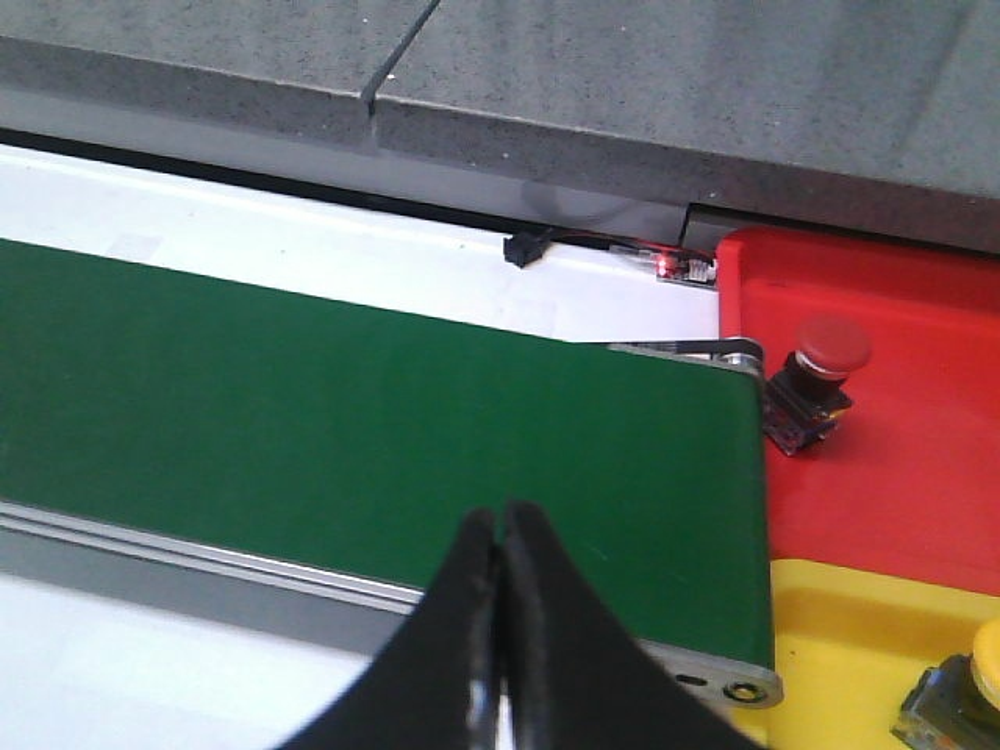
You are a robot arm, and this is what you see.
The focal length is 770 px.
Is the yellow button seen at (988, 636) farther from or closer to the camera than the red tray seen at (897, 496)? State which. Closer.
which way would the yellow button seen at (988, 636) have to go, left or right, to be in the middle of the frame horizontally? Left.
what move in the camera's directions, left/right, up/down and forward/back, gets the red button seen at (835, 342) to where the yellow button seen at (988, 636) is? (in inches) A rough figure will do. 0 inches right / 4 inches down / 4 inches back.
Is the gripper opening of 0.6 inches too narrow to fit around the red button seen at (835, 342)? (Y/N) Y.
To drag the red button seen at (835, 342) across to the red tray seen at (897, 496), does it go up or down in the image? Down.
Is the yellow tray seen at (860, 633) down or up from the red button seen at (835, 342), going by the image? Down.
Which horizontal direction must the yellow tray seen at (860, 633) itself travel to be centred in the picture? Left.
